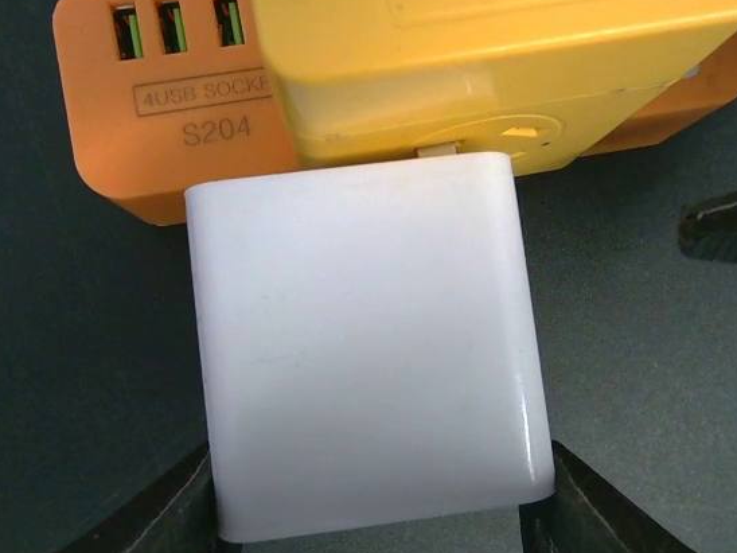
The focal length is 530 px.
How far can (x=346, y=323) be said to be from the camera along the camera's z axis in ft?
0.238

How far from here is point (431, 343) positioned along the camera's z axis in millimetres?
73

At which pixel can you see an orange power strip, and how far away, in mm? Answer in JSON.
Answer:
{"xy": [125, 120], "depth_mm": 104}

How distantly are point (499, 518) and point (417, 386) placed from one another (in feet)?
0.293

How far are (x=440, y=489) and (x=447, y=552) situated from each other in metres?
0.081

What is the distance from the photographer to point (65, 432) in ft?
0.443

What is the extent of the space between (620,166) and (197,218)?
12.7cm

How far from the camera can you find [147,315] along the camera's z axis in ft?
0.456

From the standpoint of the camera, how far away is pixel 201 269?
7.4cm

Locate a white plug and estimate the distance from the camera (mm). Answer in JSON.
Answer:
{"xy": [367, 349], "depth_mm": 72}

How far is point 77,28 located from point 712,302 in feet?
0.567

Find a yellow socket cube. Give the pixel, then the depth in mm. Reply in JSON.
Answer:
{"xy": [514, 39], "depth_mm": 55}

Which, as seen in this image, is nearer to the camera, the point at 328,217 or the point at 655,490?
the point at 328,217

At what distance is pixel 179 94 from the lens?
0.344 feet

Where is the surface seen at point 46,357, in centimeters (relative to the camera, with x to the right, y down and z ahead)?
(-8.3, 2.1, 13.6)

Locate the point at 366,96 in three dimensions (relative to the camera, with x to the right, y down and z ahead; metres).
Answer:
(0.000, -0.020, 0.060)

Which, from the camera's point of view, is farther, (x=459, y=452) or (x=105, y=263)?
(x=105, y=263)

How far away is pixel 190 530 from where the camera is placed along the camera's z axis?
74mm

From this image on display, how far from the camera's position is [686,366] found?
5.81 inches
